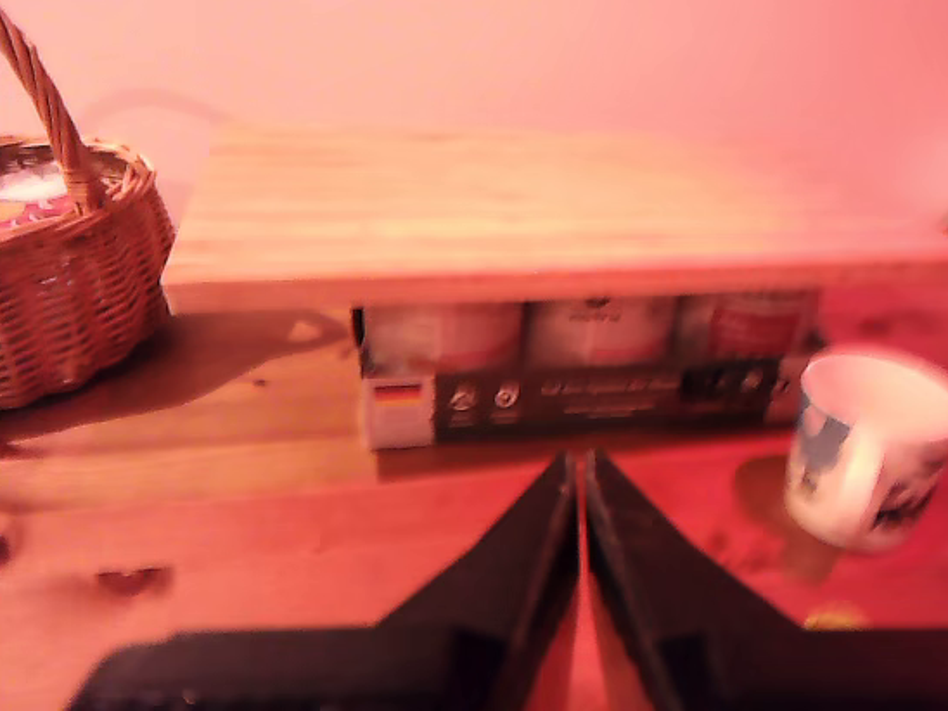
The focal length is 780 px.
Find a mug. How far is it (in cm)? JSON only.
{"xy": [890, 467], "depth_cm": 40.1}
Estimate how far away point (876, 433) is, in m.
0.396
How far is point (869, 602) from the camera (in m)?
0.401
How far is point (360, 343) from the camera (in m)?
0.480
